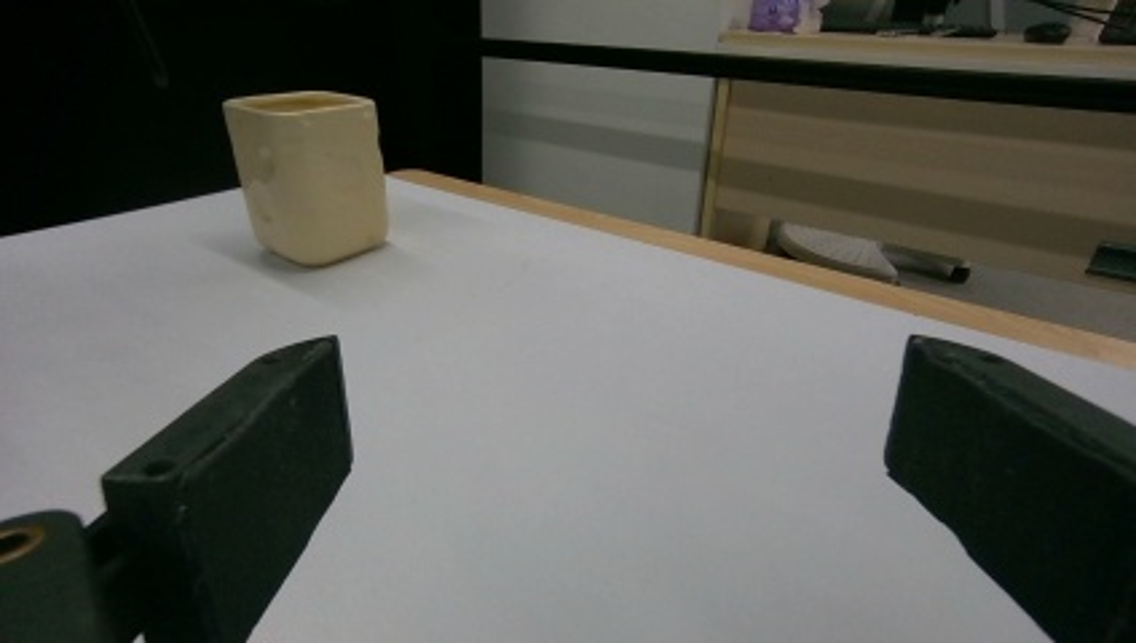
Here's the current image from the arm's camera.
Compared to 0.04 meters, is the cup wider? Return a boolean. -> True
